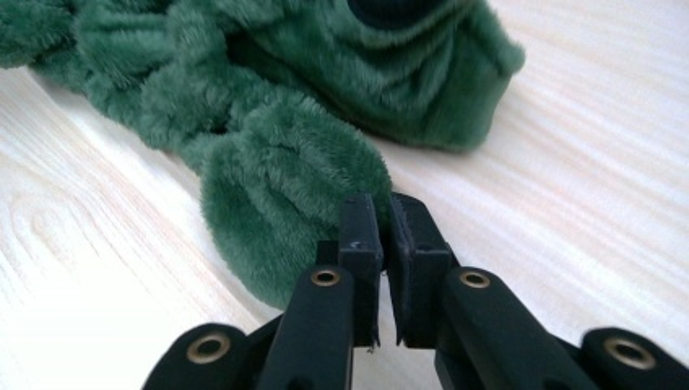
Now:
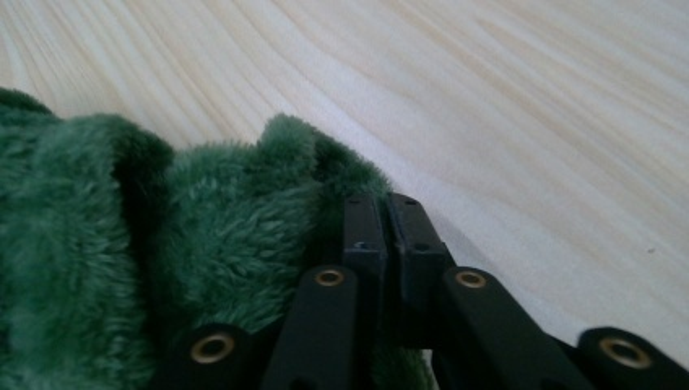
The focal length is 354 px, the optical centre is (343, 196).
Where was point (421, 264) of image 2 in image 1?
on the gripper
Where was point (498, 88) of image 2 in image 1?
out of view
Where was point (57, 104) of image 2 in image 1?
out of view
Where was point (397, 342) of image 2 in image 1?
moved
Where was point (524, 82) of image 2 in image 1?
out of view
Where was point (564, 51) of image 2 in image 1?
out of view
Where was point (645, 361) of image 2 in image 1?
on the gripper
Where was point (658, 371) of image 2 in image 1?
on the gripper
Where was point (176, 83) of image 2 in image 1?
out of view
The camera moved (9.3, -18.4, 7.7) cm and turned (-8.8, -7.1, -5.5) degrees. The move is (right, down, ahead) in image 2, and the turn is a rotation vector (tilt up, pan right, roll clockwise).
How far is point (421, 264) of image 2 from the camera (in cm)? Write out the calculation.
Match in image 1: it moves with the camera, so can't triangulate
Depth ≈ 7.5 cm
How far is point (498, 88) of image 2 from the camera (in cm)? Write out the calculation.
Match in image 1: out of view, so can't triangulate
Depth ≈ 13.8 cm
